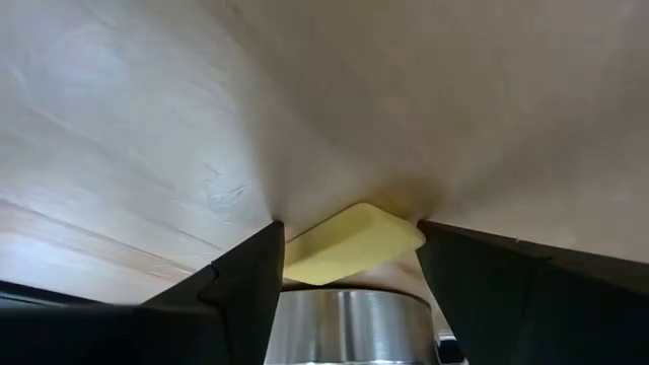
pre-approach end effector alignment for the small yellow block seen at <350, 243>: 2 mm to the left / 1 mm down
